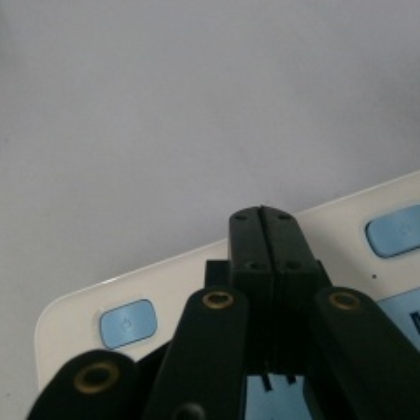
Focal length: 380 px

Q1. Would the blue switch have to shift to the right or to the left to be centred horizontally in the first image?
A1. right

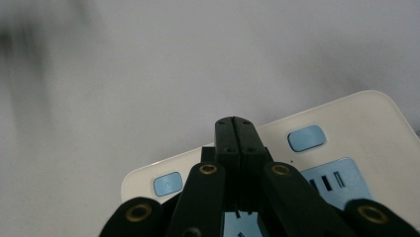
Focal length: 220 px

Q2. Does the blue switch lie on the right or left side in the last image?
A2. right

